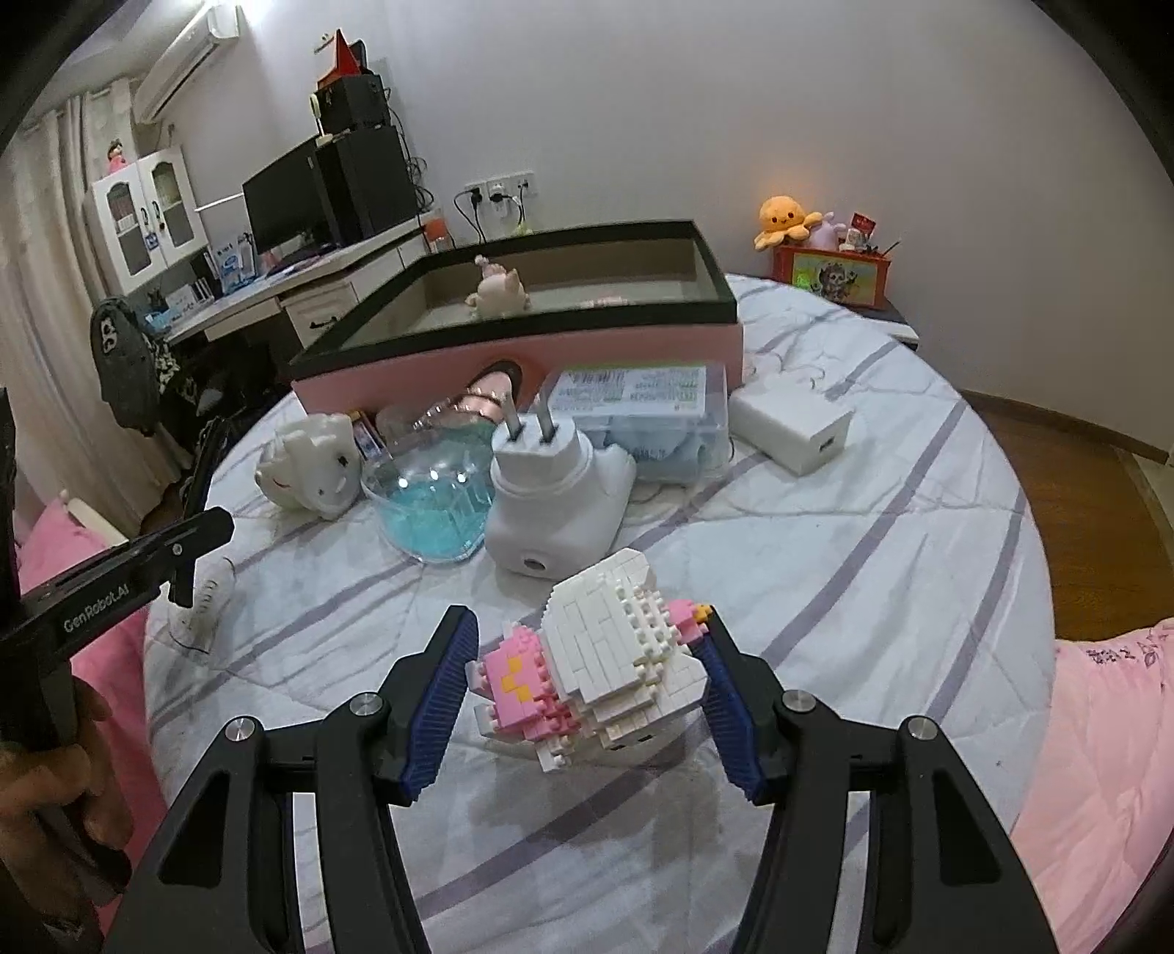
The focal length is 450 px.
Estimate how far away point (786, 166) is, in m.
0.946
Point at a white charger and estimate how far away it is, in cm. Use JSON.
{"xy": [789, 422], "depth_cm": 18.4}
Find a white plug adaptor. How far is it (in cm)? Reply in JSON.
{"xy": [560, 501], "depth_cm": 15.3}
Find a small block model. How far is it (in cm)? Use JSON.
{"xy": [609, 667], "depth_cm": 8.8}
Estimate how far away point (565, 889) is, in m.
0.089
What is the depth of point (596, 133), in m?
1.022
